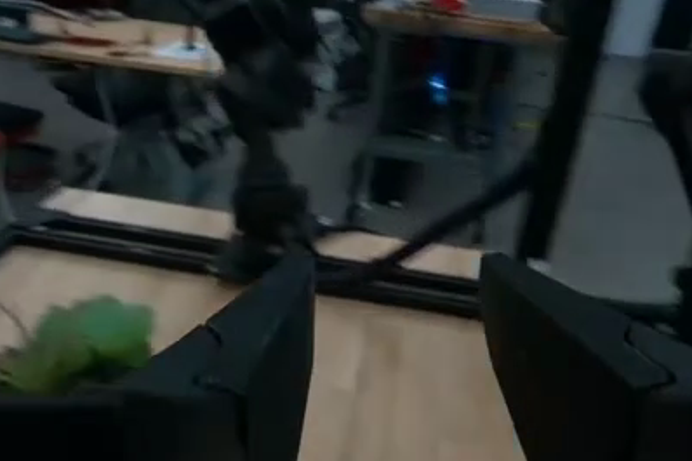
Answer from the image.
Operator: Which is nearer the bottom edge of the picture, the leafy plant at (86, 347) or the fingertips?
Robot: the leafy plant at (86, 347)
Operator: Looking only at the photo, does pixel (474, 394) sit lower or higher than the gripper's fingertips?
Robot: lower
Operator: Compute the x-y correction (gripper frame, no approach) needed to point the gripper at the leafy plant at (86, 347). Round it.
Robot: left by 0.22 meters / down by 0.21 meters
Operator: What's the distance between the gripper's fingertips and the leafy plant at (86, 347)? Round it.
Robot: approx. 0.41 meters
